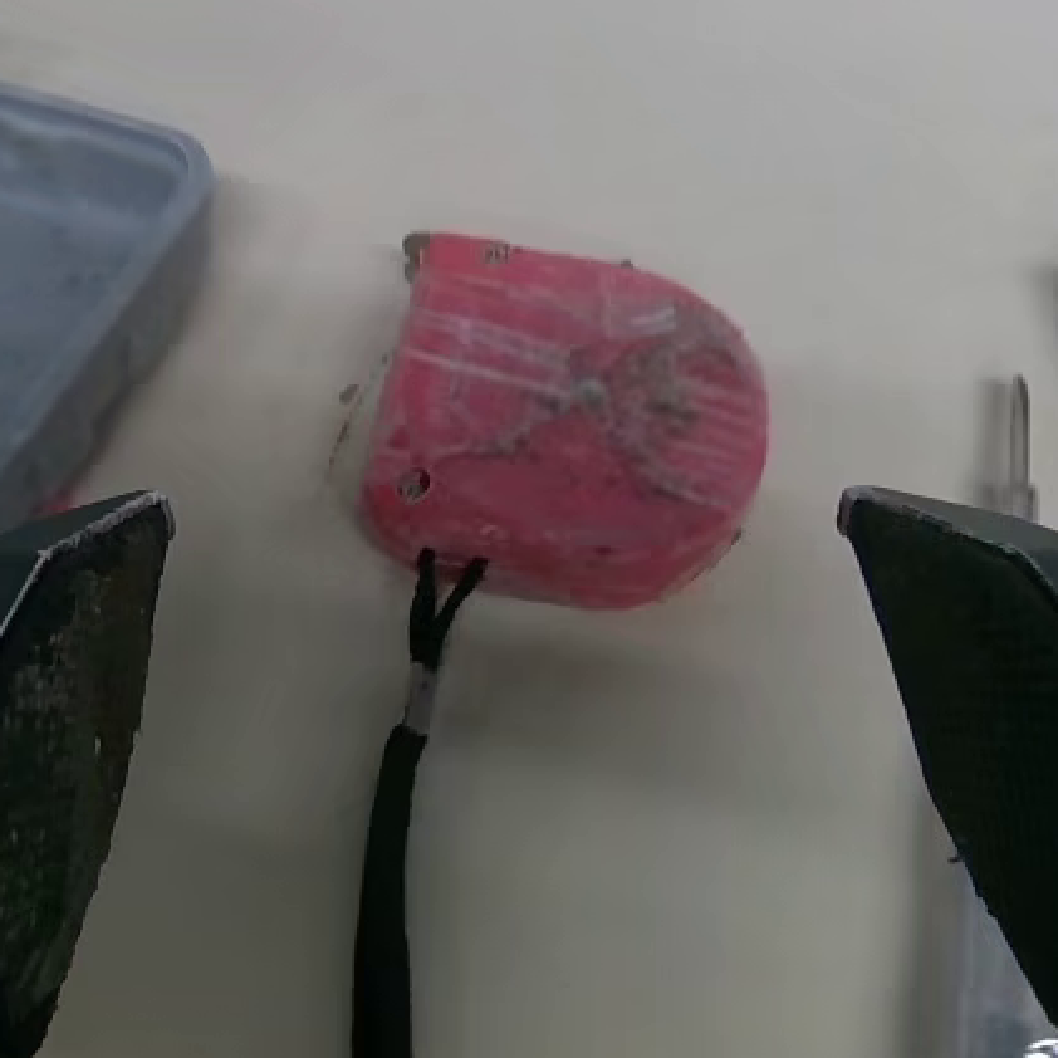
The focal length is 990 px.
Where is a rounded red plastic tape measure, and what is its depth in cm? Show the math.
Position in the image: (574, 428)
Edges: (379, 374), (758, 486)
Size in pixels = √((758 - 379)² + (486 - 374)²) = 395 px
True size ≈ 5.8 cm
Depth = focal length · true size / size in pixels = 990 · 5.8 / 395 = 14.5 cm
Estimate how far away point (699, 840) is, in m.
0.120
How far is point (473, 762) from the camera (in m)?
0.126
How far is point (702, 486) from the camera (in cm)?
14.1
